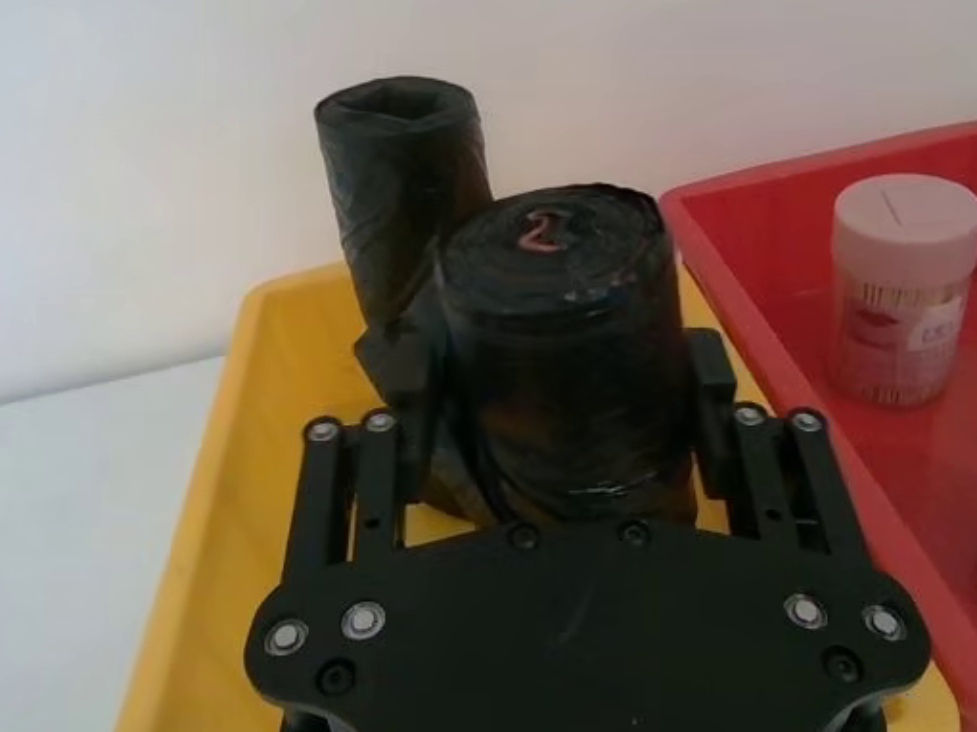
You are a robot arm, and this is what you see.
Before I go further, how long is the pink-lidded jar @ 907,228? approx. 92 mm
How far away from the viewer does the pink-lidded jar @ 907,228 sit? approx. 266 mm
